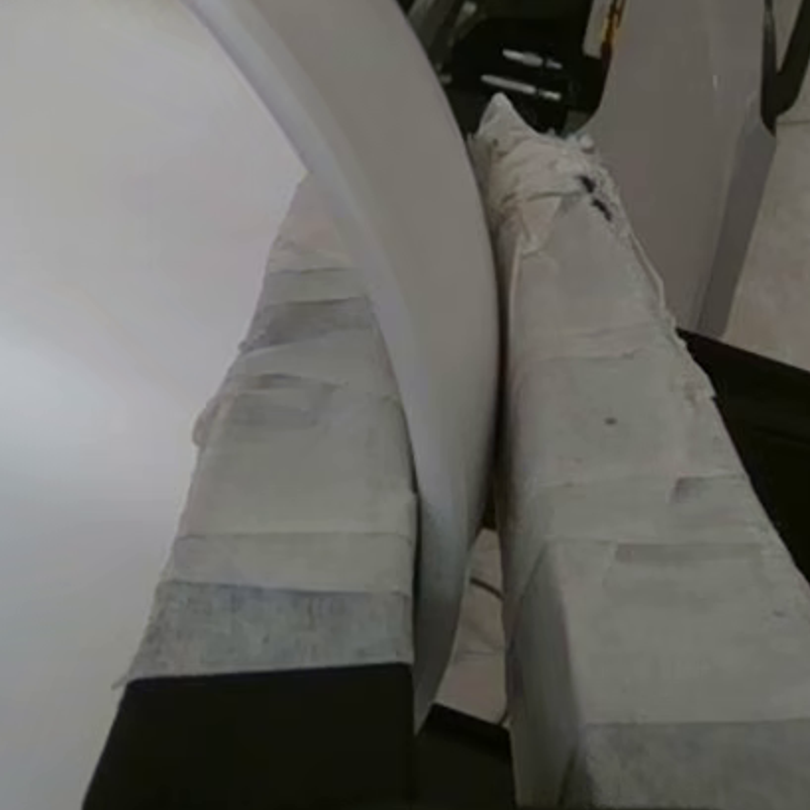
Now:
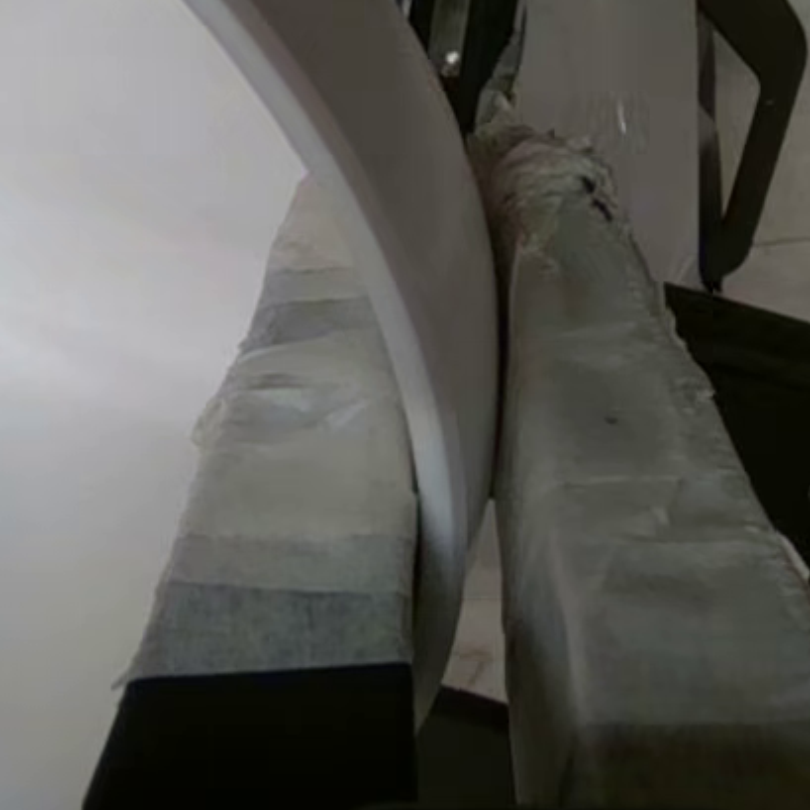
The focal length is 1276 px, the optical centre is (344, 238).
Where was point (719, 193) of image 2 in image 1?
[777, 53]
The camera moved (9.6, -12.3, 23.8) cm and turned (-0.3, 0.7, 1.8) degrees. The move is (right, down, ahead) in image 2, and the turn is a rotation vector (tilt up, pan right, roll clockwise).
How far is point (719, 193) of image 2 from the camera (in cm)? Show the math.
Match in image 1: (777, 53)
Lens distortion: small
With the camera's turn undone = (777, 53) rotated by (0.3, -0.7, -1.8) degrees = (754, 34)
Parallax in y = 34 - 193 = -159 px
Pixels from centre = 34 - 238 = -204 px
Depth = (focal length * move down - pixels from centre * move ahead) / parallax = (1276 * (-12.3) - (-204) * 23.8) / (-159) = (-15694.8 - (-4855.2)) / (-159) = -10839.6 / (-159) = 68.2 cm
